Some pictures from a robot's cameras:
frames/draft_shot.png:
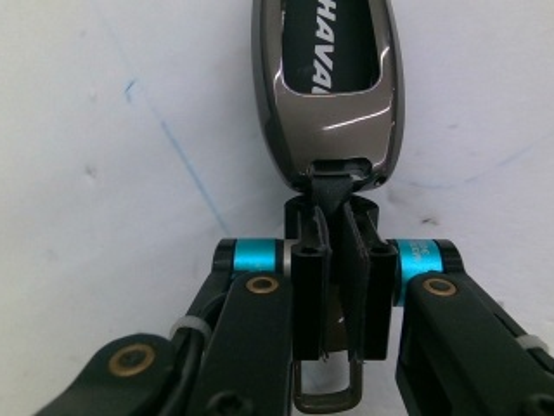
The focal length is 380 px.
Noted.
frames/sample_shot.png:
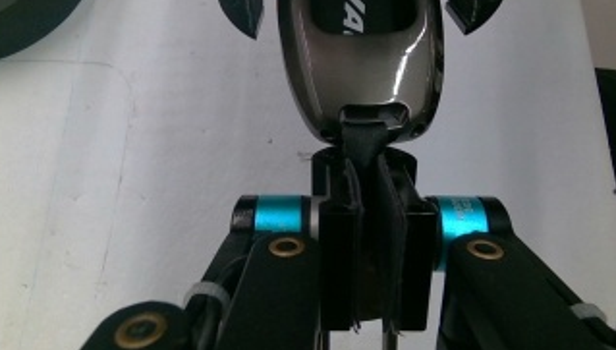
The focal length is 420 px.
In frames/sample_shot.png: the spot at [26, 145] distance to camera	23.8 centimetres
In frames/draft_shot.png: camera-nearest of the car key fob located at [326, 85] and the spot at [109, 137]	the car key fob located at [326, 85]
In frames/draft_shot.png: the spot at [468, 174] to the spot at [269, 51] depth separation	3.3 centimetres
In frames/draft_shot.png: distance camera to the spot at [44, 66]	14.9 centimetres
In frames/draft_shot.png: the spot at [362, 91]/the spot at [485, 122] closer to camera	the spot at [362, 91]
